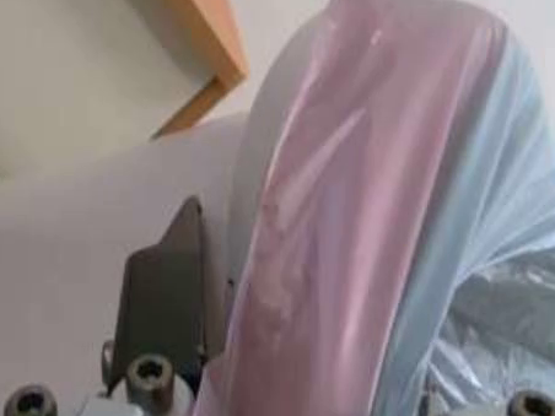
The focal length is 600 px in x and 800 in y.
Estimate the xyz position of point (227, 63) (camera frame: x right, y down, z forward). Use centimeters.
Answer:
(-3.1, -6.6, 36.8)

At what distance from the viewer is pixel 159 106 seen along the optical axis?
382 millimetres

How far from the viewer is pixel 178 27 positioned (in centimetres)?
35.2

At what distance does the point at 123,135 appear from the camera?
0.388 m

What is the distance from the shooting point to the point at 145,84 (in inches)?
14.57

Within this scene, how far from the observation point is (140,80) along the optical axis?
0.368m

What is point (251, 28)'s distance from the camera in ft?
2.729

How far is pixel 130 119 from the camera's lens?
1.258ft

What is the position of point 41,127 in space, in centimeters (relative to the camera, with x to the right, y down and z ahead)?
(-15.2, -3.9, 37.1)

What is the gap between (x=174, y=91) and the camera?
1.243 feet

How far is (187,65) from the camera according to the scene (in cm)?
37.0
